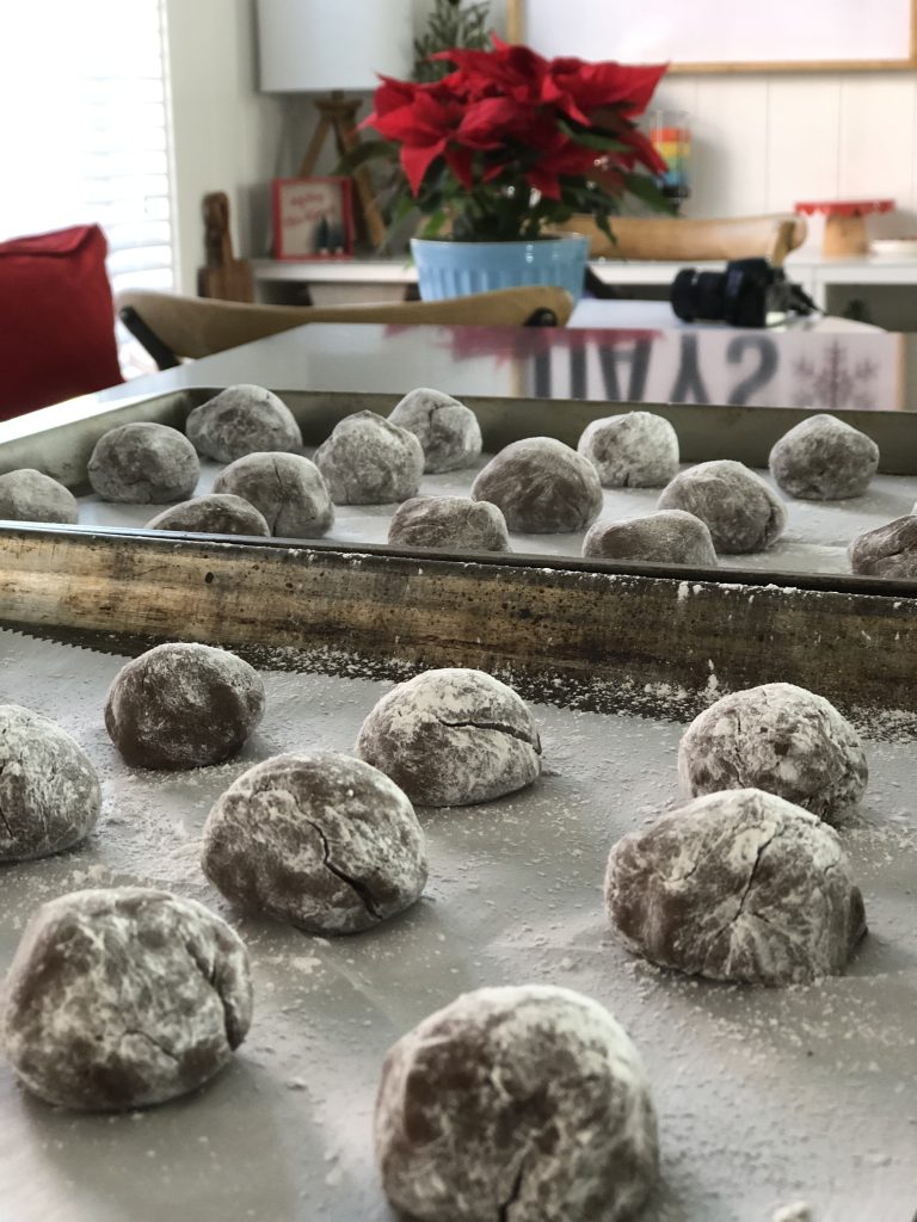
(1) What's the camera depth reading for the chair @ (258, 321)?
Solution: Roughly 7.8 ft.
(2) Depth estimate for the poinsettia plant, please.
Solution: Close to 7.6 ft.
(3) How long is the camera in reality?
Solution: Approximately 0.5 ft.
(4) What is the length of the blue ceramic planter at its widest or tallest, whichever is longer?
Solution: It's 0.6 ft long.
